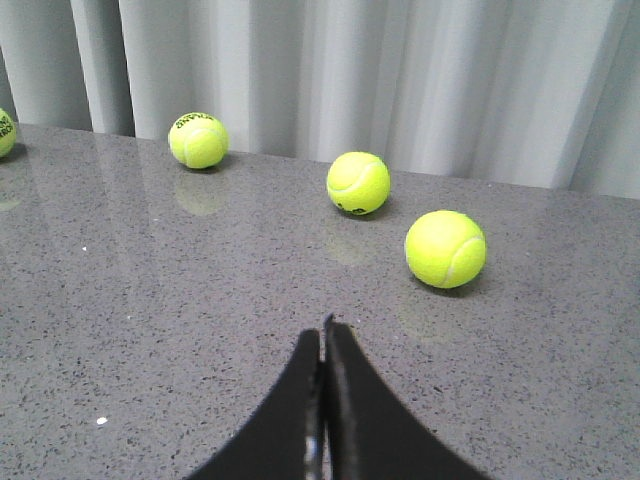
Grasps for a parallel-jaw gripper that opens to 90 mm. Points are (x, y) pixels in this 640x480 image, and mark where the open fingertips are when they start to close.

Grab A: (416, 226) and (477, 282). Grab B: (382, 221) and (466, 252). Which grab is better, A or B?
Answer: A

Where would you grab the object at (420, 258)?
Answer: [[396, 238], [487, 273]]

